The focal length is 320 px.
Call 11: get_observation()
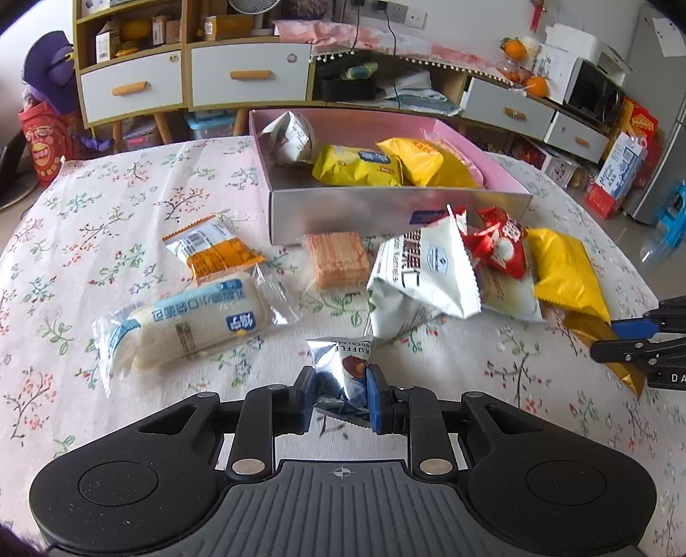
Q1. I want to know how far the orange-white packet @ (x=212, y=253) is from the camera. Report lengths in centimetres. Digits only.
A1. 21

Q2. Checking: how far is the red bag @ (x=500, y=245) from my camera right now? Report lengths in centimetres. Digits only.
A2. 21

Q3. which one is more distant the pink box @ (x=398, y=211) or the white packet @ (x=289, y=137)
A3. white packet

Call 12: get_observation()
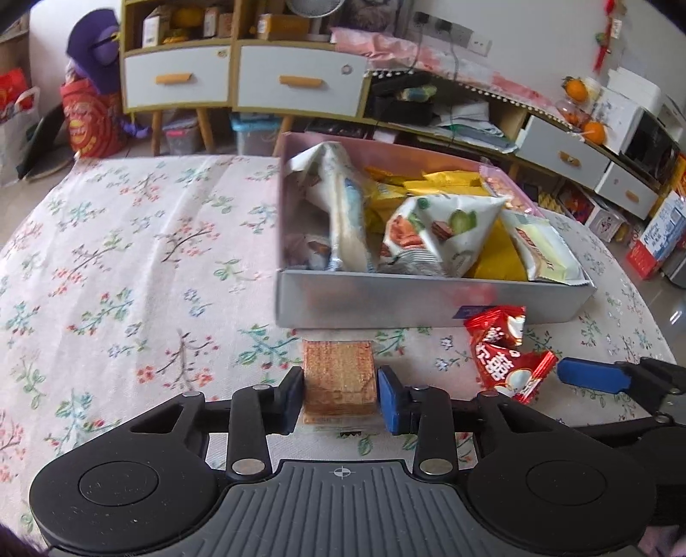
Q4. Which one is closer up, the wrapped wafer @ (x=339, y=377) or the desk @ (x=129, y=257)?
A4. wrapped wafer

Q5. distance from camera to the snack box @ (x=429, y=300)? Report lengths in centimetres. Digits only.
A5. 18

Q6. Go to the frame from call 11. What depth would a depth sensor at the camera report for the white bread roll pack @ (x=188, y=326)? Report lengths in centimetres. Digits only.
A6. 16

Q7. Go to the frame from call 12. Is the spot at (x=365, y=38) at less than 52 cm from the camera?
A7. no

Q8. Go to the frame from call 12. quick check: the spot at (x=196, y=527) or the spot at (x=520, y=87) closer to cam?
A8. spot at (x=196, y=527)

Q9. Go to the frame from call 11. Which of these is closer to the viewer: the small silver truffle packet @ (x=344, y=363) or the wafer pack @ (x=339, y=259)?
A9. small silver truffle packet

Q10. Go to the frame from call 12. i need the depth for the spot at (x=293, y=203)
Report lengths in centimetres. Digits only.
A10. 26

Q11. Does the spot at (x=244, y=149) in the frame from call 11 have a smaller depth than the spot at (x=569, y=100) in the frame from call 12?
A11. yes

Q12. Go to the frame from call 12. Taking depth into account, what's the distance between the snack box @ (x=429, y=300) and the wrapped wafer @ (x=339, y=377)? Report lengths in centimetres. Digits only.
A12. 8

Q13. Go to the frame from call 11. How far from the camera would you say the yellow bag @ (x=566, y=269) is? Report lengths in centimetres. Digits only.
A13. 20

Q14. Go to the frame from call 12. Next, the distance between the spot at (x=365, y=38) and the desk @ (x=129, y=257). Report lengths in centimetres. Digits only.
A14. 90

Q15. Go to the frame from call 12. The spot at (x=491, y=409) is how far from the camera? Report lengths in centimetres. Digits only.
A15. 8

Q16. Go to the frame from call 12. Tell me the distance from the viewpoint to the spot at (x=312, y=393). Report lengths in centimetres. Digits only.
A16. 13

